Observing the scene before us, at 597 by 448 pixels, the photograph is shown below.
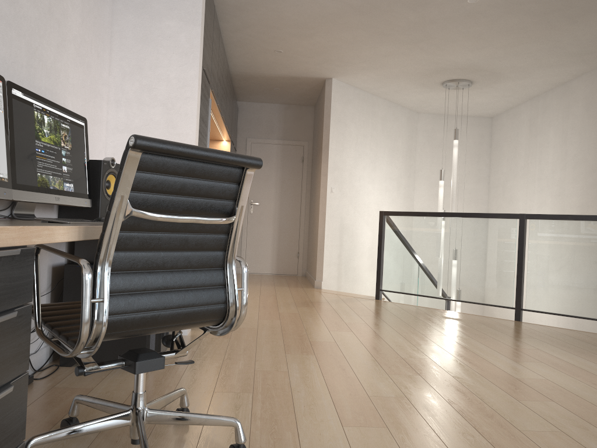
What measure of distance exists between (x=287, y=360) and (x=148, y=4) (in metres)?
2.53

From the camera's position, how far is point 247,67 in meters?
6.36

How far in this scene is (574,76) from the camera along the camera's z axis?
19.9 ft

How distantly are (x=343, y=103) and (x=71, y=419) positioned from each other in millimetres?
5637

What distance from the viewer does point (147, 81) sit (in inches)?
139

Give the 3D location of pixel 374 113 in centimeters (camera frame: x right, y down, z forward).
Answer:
(108, -157, 736)

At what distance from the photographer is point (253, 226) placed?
813 cm

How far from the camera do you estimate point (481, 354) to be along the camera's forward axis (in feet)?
11.1

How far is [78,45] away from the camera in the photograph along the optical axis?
2930 millimetres

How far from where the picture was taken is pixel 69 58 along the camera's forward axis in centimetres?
281

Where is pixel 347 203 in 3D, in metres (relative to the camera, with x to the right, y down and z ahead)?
(0.66, -0.27, 6.95)

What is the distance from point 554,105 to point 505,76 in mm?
899

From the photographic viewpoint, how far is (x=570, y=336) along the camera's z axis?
4.16 m

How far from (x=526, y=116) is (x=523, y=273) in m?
3.32

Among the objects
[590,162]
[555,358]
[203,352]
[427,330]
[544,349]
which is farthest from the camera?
[590,162]

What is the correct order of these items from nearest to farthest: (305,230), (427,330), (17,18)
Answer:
(17,18) → (427,330) → (305,230)

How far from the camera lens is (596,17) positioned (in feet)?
14.6

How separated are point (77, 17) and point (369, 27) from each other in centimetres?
286

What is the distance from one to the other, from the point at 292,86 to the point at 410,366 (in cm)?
499

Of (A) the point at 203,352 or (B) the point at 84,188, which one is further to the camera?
(A) the point at 203,352

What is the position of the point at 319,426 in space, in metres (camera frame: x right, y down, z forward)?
(0.08, 0.79, 2.03)

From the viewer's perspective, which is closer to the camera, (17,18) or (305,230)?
(17,18)

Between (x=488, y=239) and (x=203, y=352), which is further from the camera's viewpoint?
(x=488, y=239)
